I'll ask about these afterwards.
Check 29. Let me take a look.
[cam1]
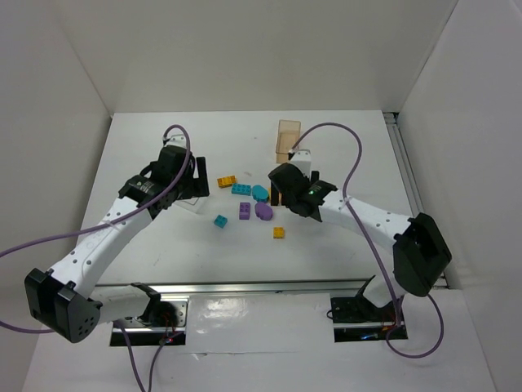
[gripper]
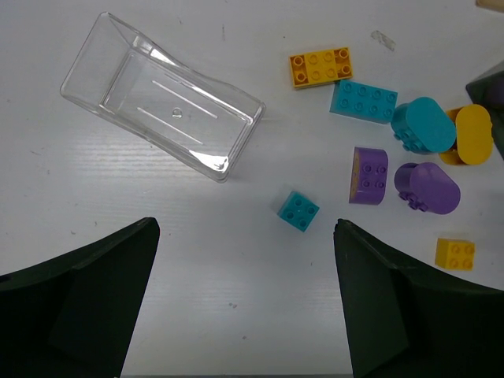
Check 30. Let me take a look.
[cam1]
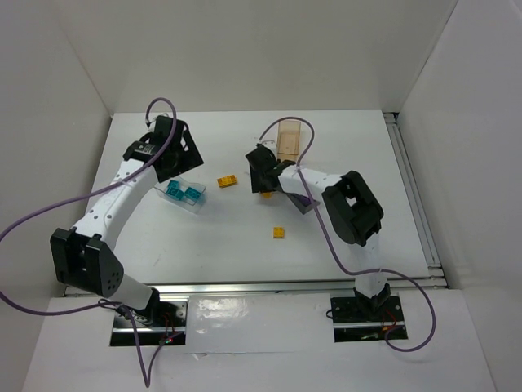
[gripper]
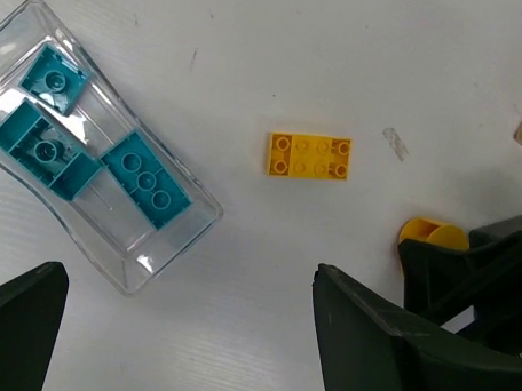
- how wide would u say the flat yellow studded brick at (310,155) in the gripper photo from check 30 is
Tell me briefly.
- About 3.2 centimeters.
